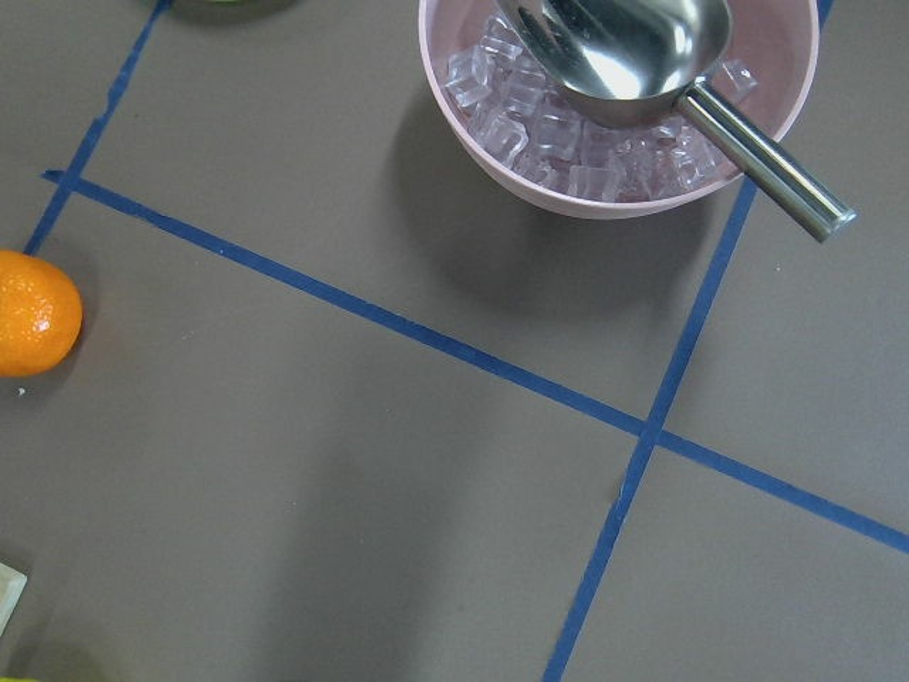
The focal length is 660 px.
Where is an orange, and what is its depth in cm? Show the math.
Pixel: (39, 299)
Edges: (41, 260), (41, 371)
Apparent span = 371 - 260 = 111 px
Real span ≈ 6.5 cm
Distance = focal length × real span / apparent span = 660 × 6.5 / 111 = 38.6 cm
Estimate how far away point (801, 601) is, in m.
0.378
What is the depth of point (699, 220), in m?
0.409
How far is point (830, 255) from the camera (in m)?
0.405
